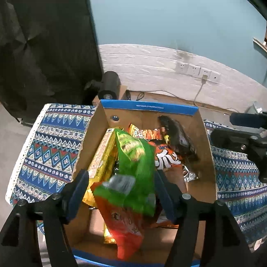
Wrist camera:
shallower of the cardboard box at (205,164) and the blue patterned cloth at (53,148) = The cardboard box
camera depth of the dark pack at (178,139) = 0.225 metres
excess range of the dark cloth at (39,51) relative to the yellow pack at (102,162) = 0.058 metres
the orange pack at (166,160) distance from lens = 0.216 metres
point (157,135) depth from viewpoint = 0.298 metres
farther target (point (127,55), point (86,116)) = Point (127,55)
